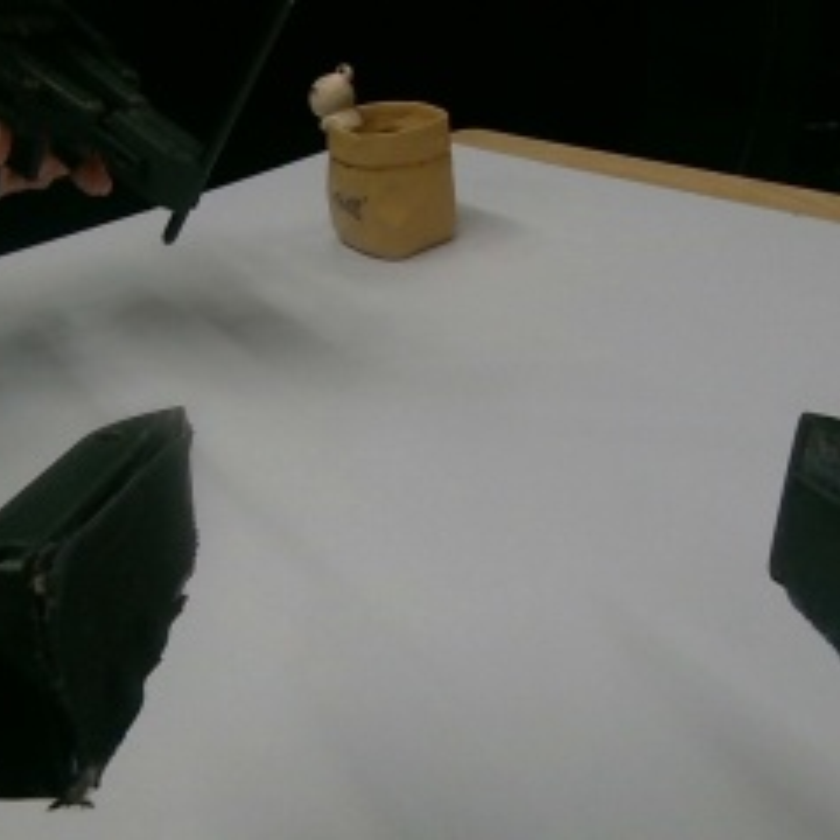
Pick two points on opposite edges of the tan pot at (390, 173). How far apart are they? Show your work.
True span: about 7.4 cm
Edge pixels: (327, 171), (448, 152)
Span in the image = sqrt((448 - 327)^2 + (171 - 152)^2) = 122 px
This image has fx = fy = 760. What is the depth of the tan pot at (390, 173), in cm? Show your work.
Depth = focal length * true span / span in the image = 760 * 7.4 / 122 = 46.1 cm
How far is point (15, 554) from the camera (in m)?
0.068
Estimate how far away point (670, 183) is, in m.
0.569
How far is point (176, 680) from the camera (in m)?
0.227
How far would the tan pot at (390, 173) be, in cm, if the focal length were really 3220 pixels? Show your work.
Depth = focal length * true span / span in the image = 3220 * 7.4 / 122 = 195.3 cm
